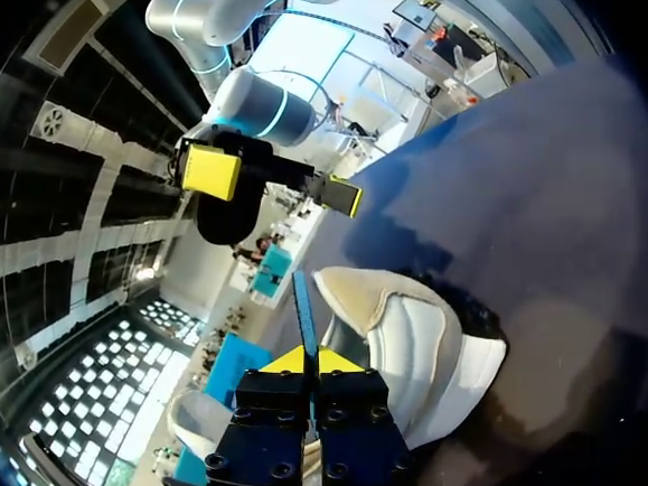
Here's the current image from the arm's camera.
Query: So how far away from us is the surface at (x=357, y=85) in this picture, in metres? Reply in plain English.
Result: The surface at (x=357, y=85) sits 2.700 m from the camera.
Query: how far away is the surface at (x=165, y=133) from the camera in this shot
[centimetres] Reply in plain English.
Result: The surface at (x=165, y=133) has a depth from the camera of 420.0 cm.
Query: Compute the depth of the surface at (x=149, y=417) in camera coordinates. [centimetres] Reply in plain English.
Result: The range from the camera to the surface at (x=149, y=417) is 336.1 cm.
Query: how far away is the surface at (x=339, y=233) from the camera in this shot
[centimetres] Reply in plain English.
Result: Seen from the camera, the surface at (x=339, y=233) lies at a depth of 60.0 cm.
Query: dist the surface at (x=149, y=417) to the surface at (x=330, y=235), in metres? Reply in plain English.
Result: Taking depth into account, the surface at (x=149, y=417) and the surface at (x=330, y=235) are 6.552 m apart.
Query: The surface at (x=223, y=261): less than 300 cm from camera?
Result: nope
